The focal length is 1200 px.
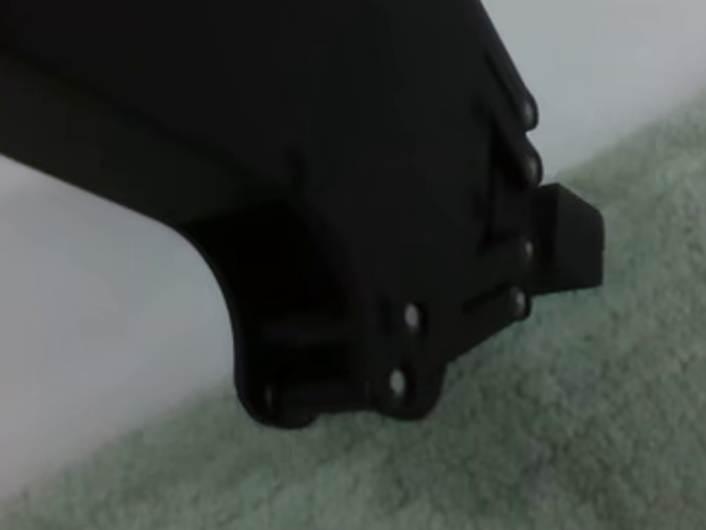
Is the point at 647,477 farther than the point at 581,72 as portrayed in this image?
No

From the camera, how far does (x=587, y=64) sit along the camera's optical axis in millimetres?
289

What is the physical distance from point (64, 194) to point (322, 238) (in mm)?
136

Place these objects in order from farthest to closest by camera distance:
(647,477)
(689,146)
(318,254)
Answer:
(689,146), (647,477), (318,254)

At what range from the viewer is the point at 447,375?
0.239 meters

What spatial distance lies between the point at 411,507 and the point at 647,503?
4.4 cm

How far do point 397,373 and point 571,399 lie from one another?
0.083 meters

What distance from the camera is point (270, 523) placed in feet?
0.738

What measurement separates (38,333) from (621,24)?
0.514 feet

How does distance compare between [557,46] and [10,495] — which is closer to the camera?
[10,495]

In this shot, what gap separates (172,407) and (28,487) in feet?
0.097

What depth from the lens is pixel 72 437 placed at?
0.782 ft

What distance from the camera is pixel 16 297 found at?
25.8cm

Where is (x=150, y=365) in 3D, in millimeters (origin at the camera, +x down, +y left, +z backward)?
(20, 41, -247)

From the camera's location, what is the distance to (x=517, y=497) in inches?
8.88

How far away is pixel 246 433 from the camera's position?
23.4 centimetres

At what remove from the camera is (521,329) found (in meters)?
0.245

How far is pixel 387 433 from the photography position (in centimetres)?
23.3

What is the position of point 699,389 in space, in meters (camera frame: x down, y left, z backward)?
(0.024, -0.068, -0.236)

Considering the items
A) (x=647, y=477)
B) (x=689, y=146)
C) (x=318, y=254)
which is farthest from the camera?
(x=689, y=146)

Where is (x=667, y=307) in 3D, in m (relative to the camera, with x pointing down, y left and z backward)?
(0.009, -0.065, -0.246)

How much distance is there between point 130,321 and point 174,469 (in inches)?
1.43

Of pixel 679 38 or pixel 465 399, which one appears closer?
pixel 465 399
